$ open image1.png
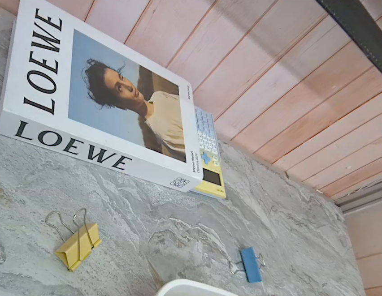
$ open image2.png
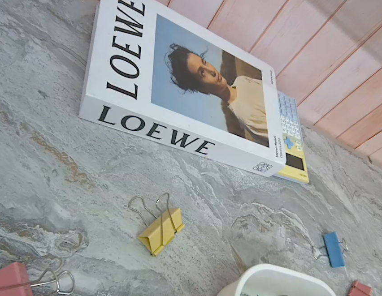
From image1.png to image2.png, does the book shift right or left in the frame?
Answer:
right
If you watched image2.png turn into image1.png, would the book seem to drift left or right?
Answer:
left
